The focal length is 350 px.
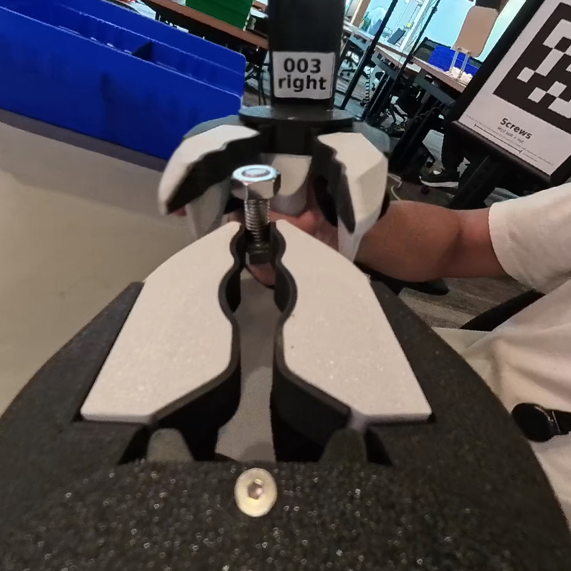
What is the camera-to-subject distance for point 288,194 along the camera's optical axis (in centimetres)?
20.5

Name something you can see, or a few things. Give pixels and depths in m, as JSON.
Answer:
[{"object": "upright bolt", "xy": [254, 204], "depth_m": 0.123}, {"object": "blue bin", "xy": [81, 61], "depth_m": 0.301}]

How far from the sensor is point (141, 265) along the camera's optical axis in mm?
270

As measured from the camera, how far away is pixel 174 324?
0.081 meters

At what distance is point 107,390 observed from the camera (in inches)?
2.64

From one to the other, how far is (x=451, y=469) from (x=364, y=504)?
1.8 cm

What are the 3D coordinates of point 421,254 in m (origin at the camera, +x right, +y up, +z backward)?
(0.156, 0.042, -0.415)

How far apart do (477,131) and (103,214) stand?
2.358ft

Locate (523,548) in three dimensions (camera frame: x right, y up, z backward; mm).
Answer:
(32, -35, -54)

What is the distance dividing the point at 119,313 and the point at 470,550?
0.077m

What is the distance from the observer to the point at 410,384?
0.238ft

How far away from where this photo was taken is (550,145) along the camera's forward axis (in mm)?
627

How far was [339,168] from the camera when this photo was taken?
0.471 feet

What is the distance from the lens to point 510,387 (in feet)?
1.235
